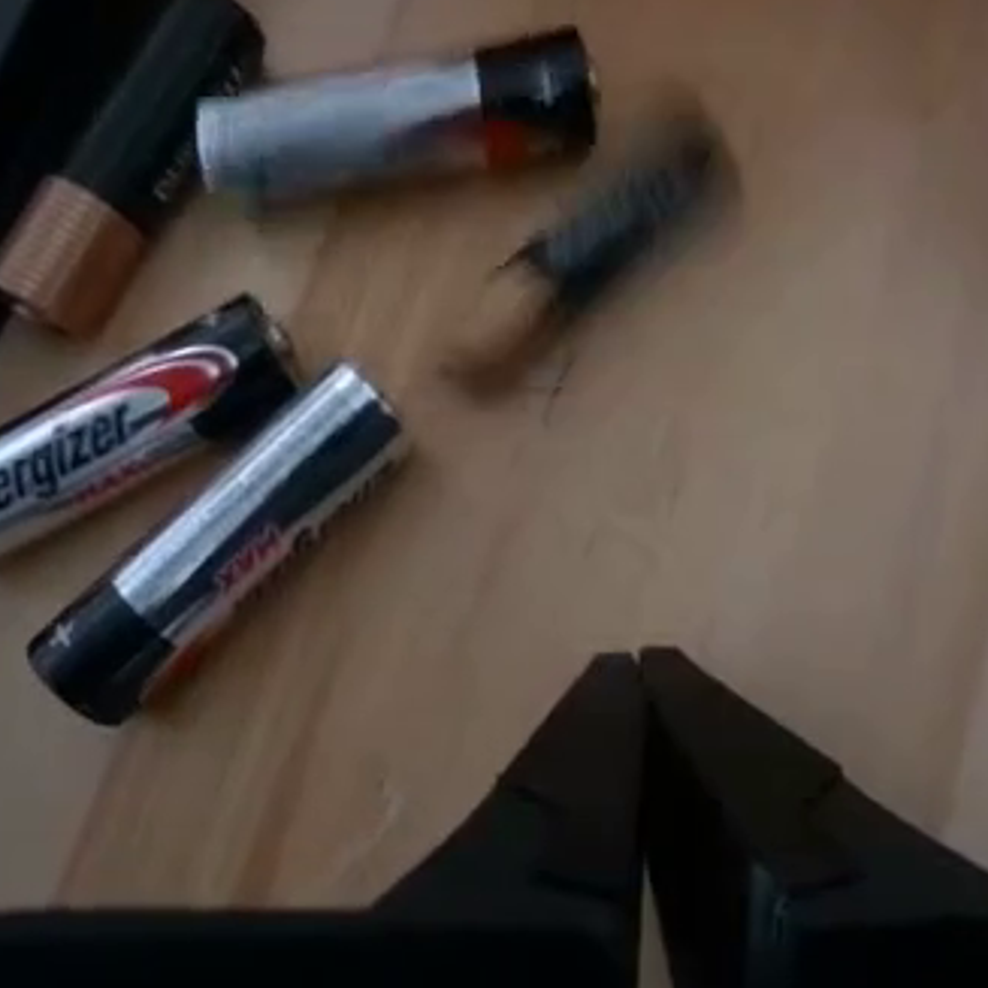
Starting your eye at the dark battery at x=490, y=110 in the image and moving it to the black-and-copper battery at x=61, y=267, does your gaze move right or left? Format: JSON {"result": "left"}
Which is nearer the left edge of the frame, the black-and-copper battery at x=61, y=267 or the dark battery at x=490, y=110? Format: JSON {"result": "the black-and-copper battery"}
